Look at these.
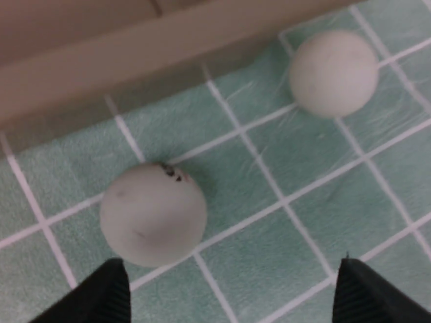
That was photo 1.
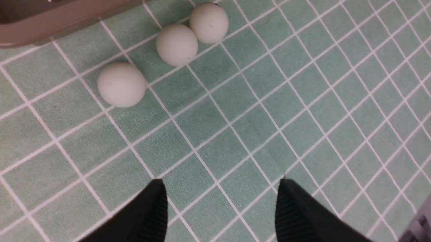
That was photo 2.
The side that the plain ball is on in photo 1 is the right.
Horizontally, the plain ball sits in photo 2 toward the left.
